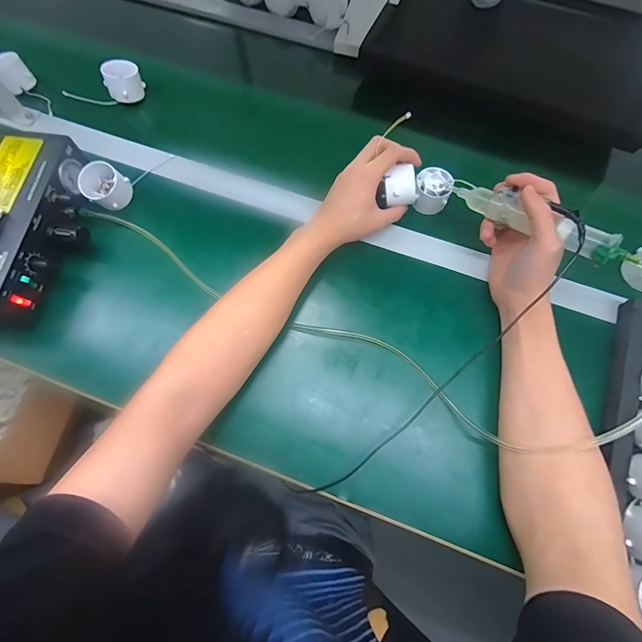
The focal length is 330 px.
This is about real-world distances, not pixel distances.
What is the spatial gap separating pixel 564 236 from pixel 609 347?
16.5 cm

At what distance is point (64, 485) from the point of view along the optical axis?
250 mm

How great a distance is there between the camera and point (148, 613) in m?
0.387

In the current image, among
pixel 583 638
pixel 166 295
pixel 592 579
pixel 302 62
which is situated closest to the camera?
pixel 583 638

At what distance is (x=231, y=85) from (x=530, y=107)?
1.868 feet

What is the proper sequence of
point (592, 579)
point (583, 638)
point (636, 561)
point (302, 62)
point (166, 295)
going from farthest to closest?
1. point (302, 62)
2. point (166, 295)
3. point (636, 561)
4. point (592, 579)
5. point (583, 638)

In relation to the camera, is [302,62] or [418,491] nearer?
[418,491]

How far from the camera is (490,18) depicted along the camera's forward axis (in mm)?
554

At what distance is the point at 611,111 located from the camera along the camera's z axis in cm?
49.0

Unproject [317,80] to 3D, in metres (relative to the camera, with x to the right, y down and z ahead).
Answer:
(-0.007, -0.485, 0.674)

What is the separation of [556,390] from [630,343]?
14.8 centimetres

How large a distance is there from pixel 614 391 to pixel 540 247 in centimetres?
18.8

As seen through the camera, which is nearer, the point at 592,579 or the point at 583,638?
the point at 583,638

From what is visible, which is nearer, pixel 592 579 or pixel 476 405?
pixel 592 579

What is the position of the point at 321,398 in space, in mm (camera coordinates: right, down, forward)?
(0, 91, 392)

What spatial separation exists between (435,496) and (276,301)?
268 mm

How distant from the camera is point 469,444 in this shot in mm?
362

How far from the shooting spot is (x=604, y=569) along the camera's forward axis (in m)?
0.263

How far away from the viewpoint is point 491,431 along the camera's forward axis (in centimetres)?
36.1

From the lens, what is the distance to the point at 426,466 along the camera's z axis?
1.186ft

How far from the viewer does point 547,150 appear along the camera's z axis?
547mm

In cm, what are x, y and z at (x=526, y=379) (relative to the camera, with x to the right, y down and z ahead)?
(21.0, 5.9, 34.2)

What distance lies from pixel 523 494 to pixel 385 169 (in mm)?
370
